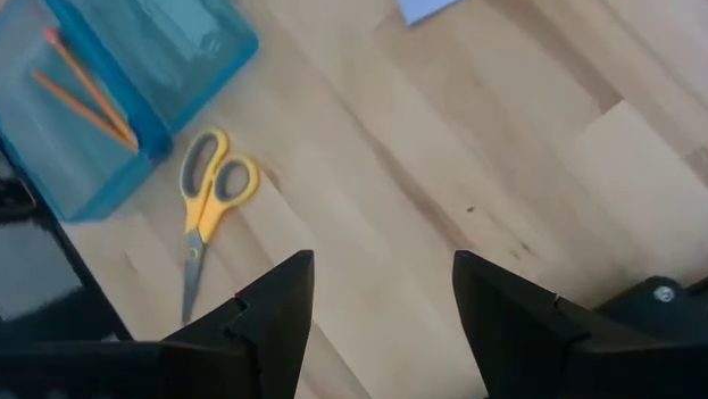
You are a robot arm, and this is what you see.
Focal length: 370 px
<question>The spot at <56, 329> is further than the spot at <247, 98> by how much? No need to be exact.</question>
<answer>0.09 m</answer>
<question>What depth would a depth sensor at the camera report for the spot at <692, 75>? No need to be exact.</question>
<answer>0.22 m</answer>
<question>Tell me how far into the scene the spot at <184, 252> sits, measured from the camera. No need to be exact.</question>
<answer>0.35 m</answer>
